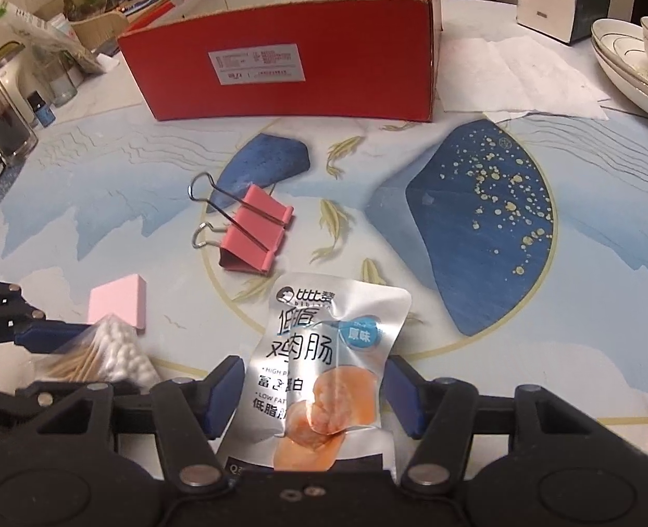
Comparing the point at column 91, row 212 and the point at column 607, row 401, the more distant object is the point at column 91, row 212.
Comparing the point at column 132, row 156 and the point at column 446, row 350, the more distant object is the point at column 132, row 156.
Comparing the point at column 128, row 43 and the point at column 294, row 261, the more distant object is the point at column 128, row 43.
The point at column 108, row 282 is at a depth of 25cm.
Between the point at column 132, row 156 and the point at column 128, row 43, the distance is 11cm.
